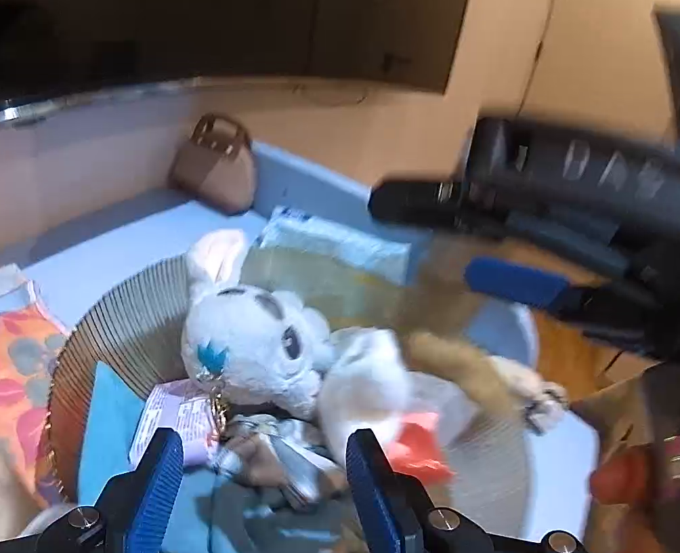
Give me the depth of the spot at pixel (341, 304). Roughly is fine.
0.34 m

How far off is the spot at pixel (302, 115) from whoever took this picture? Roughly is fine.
0.67 m

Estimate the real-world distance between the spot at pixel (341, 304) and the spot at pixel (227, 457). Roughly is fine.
0.19 m

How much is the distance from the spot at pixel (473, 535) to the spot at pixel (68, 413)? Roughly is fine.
0.18 m

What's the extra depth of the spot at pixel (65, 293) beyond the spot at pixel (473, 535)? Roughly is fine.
0.23 m

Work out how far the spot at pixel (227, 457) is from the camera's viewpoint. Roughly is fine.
0.16 m

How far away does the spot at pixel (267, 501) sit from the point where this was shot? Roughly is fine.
0.15 m

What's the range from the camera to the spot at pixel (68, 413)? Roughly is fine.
0.15 m

